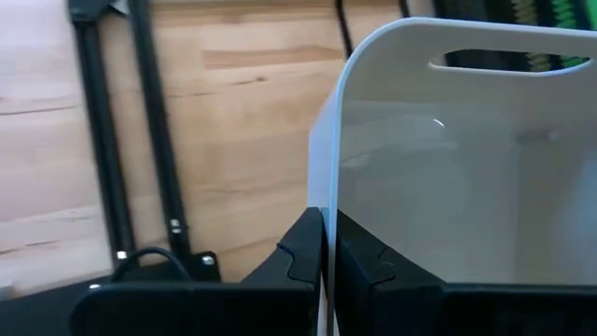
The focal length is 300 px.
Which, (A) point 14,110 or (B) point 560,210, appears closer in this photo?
(B) point 560,210

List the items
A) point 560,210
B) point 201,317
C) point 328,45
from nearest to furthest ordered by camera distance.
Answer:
1. point 201,317
2. point 560,210
3. point 328,45

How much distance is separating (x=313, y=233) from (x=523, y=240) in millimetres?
159

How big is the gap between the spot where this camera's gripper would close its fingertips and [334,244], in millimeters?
25

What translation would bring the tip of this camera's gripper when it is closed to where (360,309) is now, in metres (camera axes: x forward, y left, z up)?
(-0.042, -0.003, -0.012)

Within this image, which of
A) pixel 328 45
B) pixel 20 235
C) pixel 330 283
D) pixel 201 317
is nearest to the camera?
pixel 201 317

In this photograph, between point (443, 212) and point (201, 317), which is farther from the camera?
point (443, 212)

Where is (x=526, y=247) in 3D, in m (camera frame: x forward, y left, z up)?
(0.174, -0.132, -0.045)

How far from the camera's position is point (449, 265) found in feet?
0.562

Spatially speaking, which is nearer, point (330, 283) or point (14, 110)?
point (330, 283)

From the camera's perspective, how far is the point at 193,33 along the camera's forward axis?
368 millimetres

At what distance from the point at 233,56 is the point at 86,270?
29.3 cm

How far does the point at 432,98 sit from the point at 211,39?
11.92 inches

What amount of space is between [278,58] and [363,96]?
26.3 cm

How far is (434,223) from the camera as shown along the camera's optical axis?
0.170 m

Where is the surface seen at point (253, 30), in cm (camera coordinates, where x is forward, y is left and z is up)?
(38.7, 6.1, 18.1)

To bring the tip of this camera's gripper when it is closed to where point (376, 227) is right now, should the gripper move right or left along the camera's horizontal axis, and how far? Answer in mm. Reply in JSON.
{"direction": "right", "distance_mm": 32}

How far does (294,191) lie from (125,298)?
1.153 feet

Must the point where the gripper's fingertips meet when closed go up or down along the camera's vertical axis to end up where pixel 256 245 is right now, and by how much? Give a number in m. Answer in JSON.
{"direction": "down", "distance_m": 0.072}

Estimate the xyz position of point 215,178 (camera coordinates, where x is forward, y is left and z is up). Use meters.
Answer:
(0.362, 0.101, -0.010)

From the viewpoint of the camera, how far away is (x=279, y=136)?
38.5 centimetres

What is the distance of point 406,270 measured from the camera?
0.063 meters

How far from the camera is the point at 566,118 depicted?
0.543ft

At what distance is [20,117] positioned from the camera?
1.030 feet

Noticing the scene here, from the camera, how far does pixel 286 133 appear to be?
38.8cm

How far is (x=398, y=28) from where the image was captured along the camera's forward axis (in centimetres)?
9.9

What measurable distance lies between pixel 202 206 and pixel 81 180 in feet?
0.423
